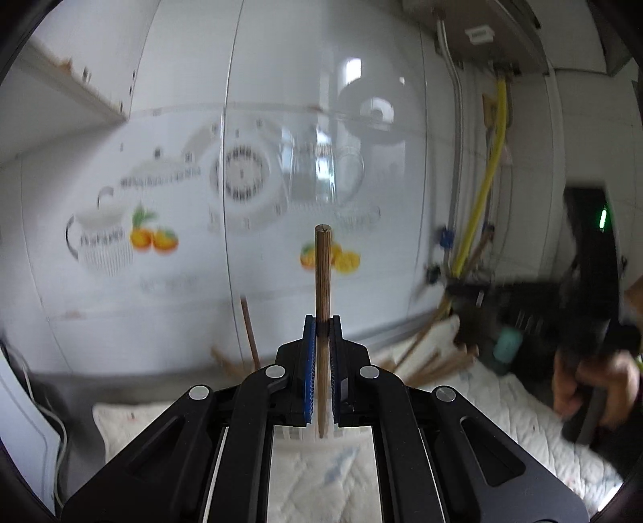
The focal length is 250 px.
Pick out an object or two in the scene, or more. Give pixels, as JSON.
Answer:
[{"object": "upright chopstick", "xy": [324, 273]}]

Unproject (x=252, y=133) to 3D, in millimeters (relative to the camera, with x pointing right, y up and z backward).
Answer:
(-87, 153, -262)

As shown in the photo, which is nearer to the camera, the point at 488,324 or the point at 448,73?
the point at 448,73

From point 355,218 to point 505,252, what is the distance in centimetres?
48.4

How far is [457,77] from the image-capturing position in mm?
285

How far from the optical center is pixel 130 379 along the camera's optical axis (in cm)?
26.0

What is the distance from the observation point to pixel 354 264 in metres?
0.384

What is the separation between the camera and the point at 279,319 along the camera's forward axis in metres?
0.356

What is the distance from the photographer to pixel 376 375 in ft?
0.251

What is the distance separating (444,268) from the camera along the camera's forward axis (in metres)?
0.442

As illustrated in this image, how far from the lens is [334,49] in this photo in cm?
26.1

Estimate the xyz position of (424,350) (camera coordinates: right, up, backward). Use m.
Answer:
(0.224, -0.200, -0.495)

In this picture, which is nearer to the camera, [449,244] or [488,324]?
[449,244]

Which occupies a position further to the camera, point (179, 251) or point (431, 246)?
point (431, 246)

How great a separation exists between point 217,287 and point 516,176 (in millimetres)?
707

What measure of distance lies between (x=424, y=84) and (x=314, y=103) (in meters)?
0.232

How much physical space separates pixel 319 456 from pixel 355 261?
1.035 feet

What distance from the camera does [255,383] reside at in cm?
7.3
